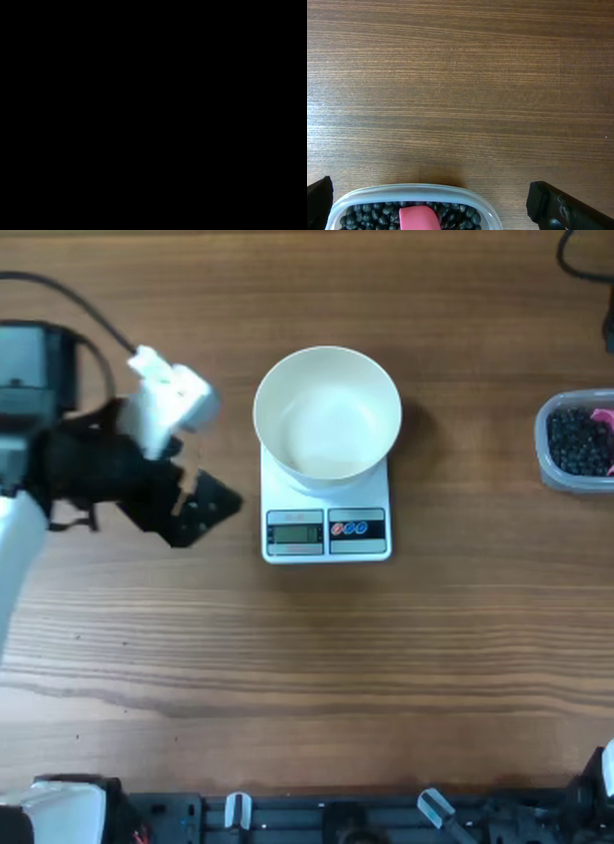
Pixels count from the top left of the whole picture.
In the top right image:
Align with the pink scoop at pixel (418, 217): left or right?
Left for the pink scoop at pixel (418, 217).
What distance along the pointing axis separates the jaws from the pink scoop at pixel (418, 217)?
It's 5.9cm.
